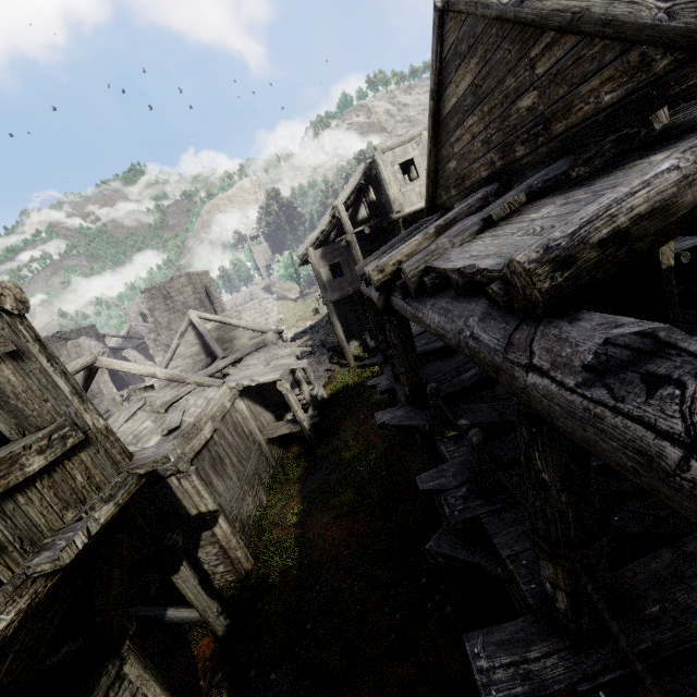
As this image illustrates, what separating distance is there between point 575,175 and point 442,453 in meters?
3.75

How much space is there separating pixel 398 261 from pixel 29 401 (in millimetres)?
5232

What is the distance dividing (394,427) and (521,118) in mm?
5022

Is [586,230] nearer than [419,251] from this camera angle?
Yes

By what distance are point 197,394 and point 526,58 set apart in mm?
13428

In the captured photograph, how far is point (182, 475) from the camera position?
10016 mm

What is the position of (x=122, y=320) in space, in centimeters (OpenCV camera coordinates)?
(-5001, -615, 7712)

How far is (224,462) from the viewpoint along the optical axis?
12.1 m

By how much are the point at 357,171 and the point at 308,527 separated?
16.2m

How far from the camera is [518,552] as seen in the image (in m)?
3.26

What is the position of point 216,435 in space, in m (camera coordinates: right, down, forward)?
(-4.73, 3.10, 12.47)

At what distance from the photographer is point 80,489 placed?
13.1 feet

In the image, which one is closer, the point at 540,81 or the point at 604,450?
the point at 604,450

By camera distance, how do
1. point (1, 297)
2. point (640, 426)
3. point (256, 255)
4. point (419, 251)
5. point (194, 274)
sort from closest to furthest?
point (640, 426) < point (1, 297) < point (419, 251) < point (194, 274) < point (256, 255)

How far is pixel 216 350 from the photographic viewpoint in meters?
20.8

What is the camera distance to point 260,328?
75.7ft

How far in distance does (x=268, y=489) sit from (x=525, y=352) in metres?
13.7

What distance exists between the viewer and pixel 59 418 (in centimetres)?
412

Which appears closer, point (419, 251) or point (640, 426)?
point (640, 426)

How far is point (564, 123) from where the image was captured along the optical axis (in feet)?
13.5

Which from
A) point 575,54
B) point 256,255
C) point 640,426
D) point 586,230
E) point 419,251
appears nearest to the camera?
point 640,426

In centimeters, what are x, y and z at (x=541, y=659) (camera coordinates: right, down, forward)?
(137, 220, 247)

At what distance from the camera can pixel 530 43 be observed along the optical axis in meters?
4.11
